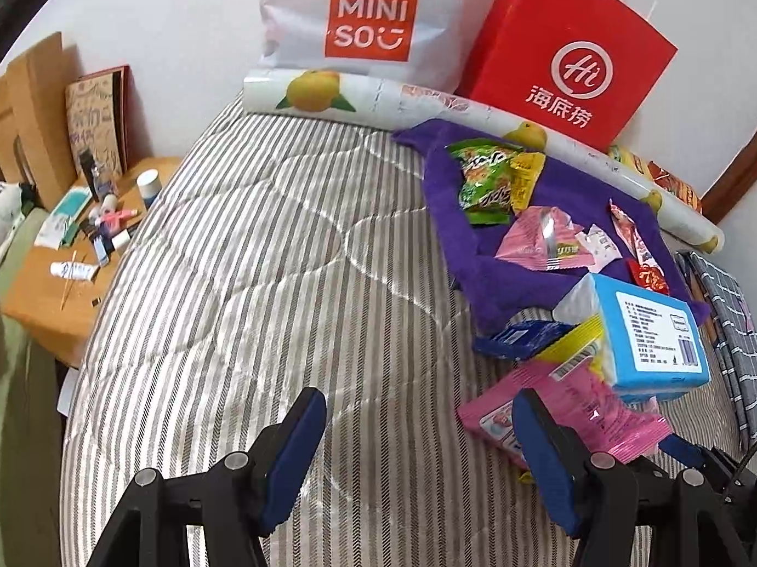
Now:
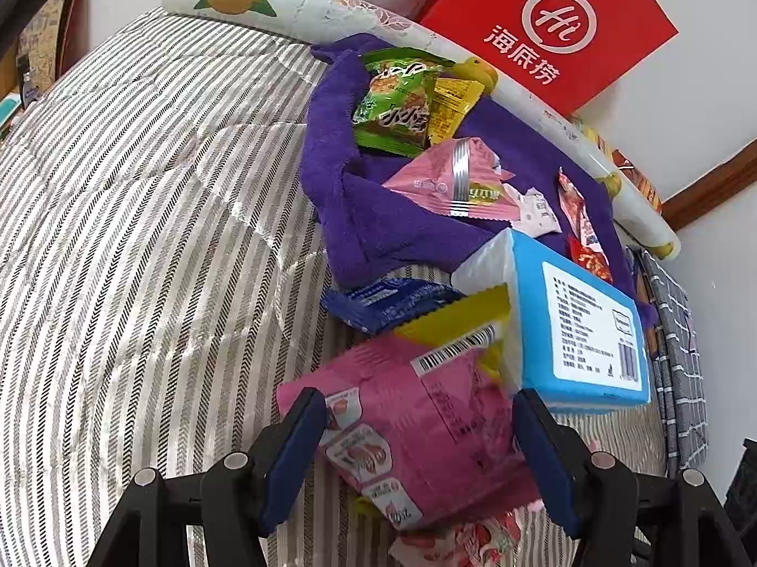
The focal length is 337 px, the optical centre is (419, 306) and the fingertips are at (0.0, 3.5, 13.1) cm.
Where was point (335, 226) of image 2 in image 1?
[477, 293]
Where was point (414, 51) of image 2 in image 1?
[487, 138]
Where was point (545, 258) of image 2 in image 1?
[617, 289]
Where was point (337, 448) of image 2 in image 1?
[510, 439]
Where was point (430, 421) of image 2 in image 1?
[569, 406]
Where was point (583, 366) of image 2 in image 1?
[654, 360]
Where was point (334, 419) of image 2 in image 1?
[509, 419]
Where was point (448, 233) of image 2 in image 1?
[549, 284]
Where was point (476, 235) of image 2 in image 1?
[567, 281]
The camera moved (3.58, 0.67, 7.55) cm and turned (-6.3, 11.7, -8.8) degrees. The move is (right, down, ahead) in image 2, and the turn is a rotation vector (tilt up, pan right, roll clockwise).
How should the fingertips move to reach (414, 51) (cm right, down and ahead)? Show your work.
Match in image 1: (487, 138)
Lens distortion: too large to triangulate
Estimated depth ~ 17.7 cm
Right of the camera ~ -0.3 cm
Down from the camera ~ -16.9 cm
From the fingertips = (right, down, depth) - fingertips = (-0.3, -16.9, 17.7) - (0.0, 3.5, 13.1) = (-0.3, -20.4, 4.6) cm
Between the fingers? no
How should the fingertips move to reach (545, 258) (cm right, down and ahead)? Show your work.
Match in image 1: (617, 289)
Lens distortion: too large to triangulate
Estimated depth ~ 17.5 cm
Right of the camera ~ 6.9 cm
Down from the camera ~ -2.6 cm
From the fingertips = (right, down, depth) - fingertips = (6.9, -2.6, 17.5) - (0.0, 3.5, 13.1) = (6.9, -6.1, 4.4) cm
Between the fingers? no
